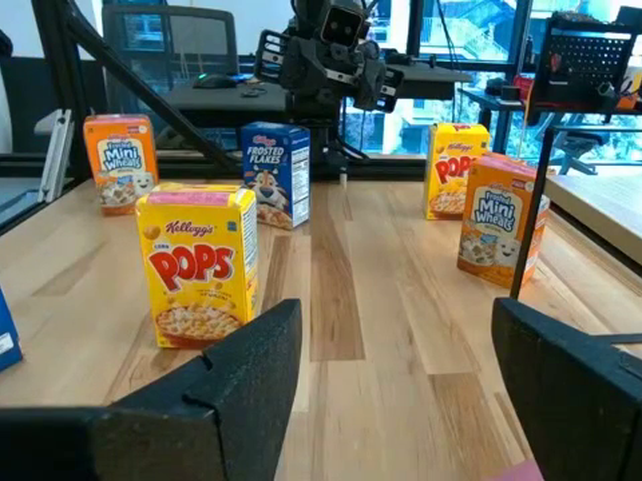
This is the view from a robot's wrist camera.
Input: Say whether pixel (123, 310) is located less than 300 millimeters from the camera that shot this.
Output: no
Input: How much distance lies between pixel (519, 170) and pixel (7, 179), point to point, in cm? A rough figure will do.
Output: 78 centimeters
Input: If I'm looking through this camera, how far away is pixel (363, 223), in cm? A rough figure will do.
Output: 58 centimeters
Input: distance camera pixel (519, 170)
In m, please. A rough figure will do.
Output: 0.39 meters
